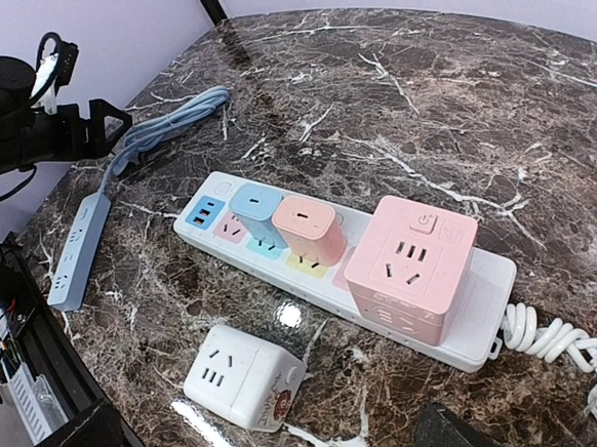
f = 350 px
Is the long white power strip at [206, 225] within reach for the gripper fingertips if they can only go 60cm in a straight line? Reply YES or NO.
YES
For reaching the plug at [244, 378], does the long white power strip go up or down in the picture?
down
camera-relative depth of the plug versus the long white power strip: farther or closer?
closer
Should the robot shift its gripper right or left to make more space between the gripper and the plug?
right
